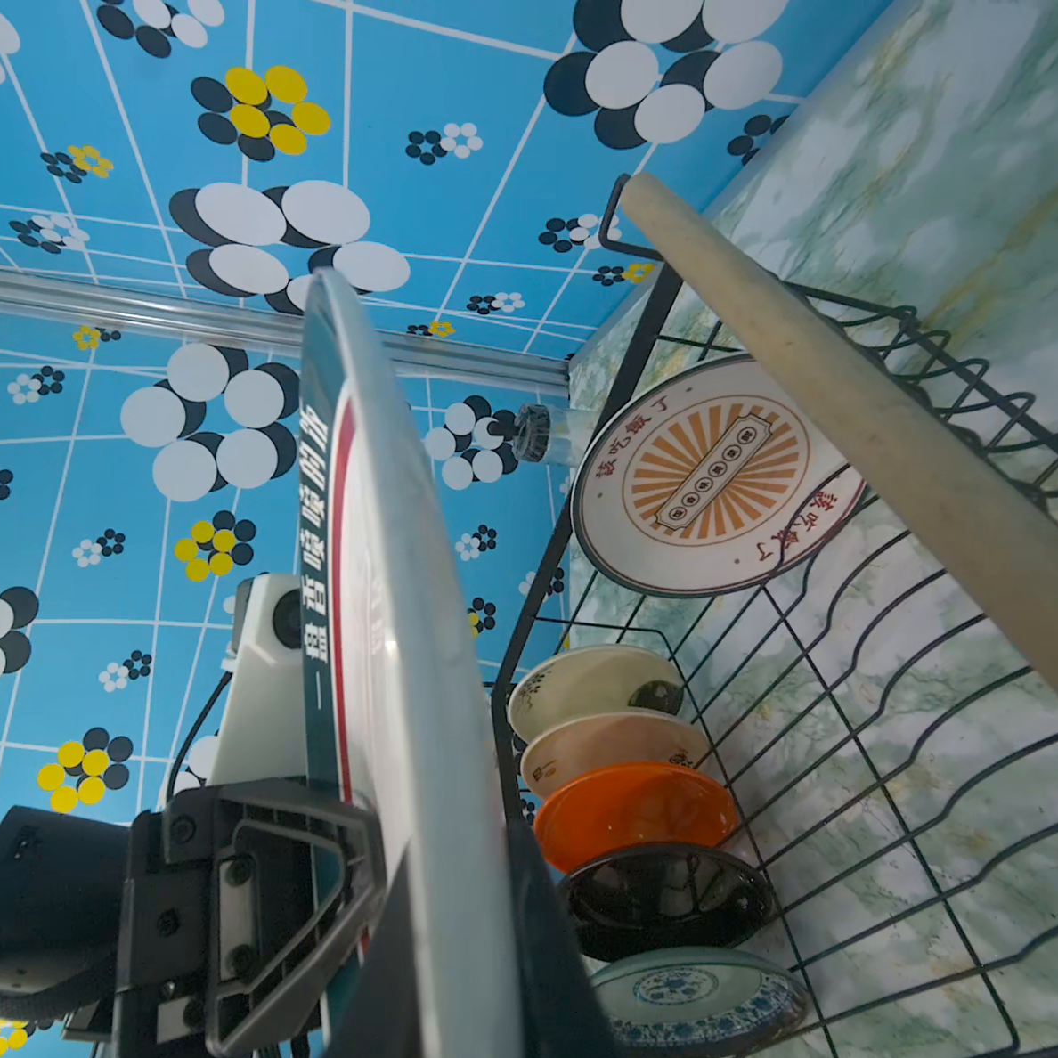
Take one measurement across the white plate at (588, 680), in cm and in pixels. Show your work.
Real size ≈ 14.3 cm
Opposite edges: (509, 702), (678, 670)
Apparent size = sqrt((678 - 509)^2 + (702 - 670)^2) = 172 px
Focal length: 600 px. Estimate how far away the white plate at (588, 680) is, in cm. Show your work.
Depth = focal length * real size / apparent size = 600 * 14.3 / 172 = 49.9 cm
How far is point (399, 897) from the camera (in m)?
0.07
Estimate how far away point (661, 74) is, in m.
0.47
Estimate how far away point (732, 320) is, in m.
0.19
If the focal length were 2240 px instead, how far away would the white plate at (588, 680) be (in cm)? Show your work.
Depth = focal length * real size / apparent size = 2240 * 14.3 / 172 = 186.2 cm
